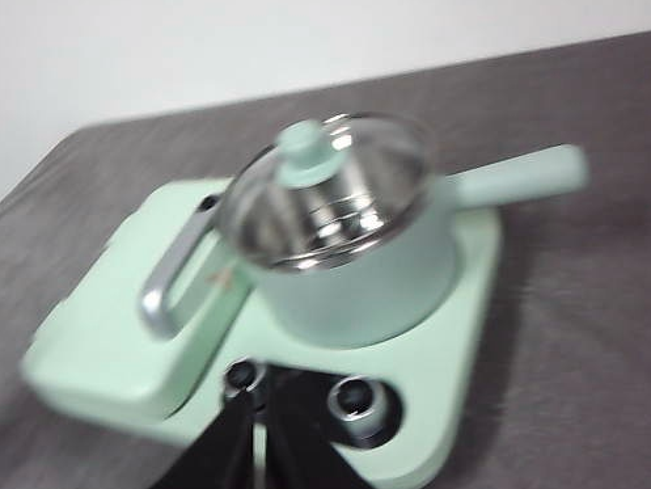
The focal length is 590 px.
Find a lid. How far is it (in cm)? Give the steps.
Position in the image: (338, 185)
Edges: (219, 205), (427, 180)
Apparent size = √((427 - 219)² + (205 - 180)²) = 209 px
Real size ≈ 14.8 cm
Distance from the camera = focal length · real size / apparent size = 590 · 14.8 / 209 = 41.8 cm
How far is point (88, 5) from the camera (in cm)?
90.9
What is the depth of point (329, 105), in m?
0.797
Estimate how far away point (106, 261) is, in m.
0.565
